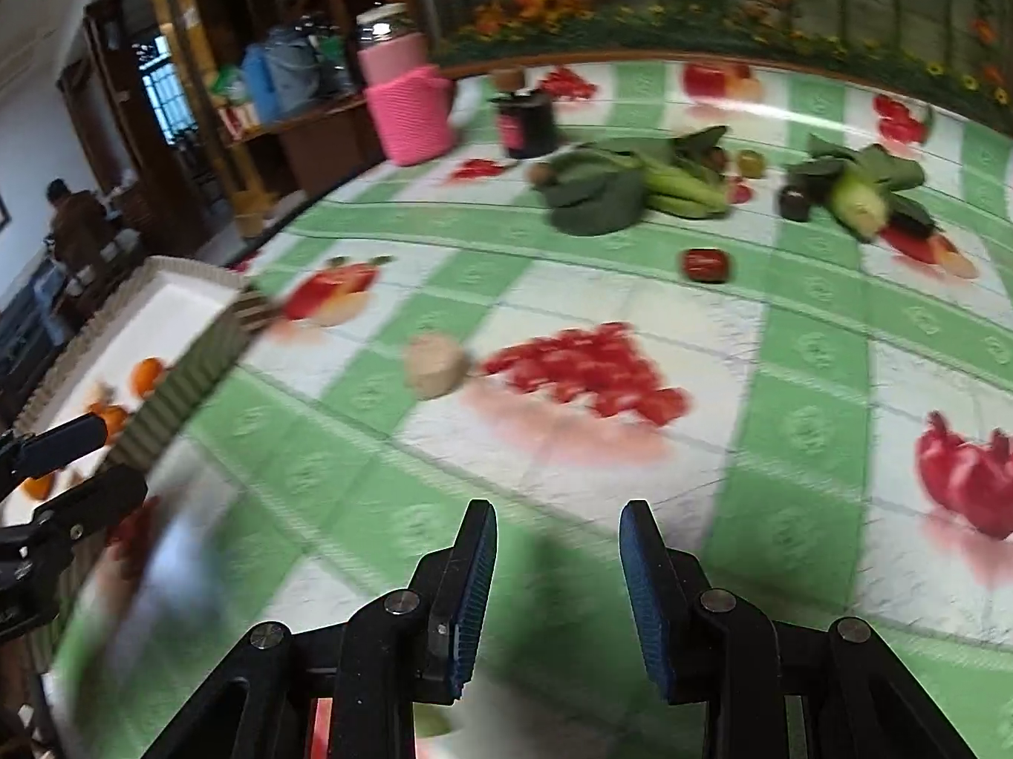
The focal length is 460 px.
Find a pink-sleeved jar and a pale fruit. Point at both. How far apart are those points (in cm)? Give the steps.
Pink-sleeved jar: at (406, 96), depth ≈ 37.2 cm
Pale fruit: at (437, 366), depth ≈ 19.3 cm
Difference across the image ≈ 30.8 cm
Depth difference = 37.2 - 19.3 = 17.9 cm
Distance = √(difference across the image² + depth difference²) = √(30.8² + 17.9²) = 35.6 cm
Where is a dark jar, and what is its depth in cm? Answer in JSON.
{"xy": [526, 125], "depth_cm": 36.6}
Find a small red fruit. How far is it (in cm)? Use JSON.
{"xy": [707, 264], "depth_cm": 22.2}
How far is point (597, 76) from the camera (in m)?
0.430
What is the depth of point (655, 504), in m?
0.157
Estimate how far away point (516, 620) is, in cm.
13.7
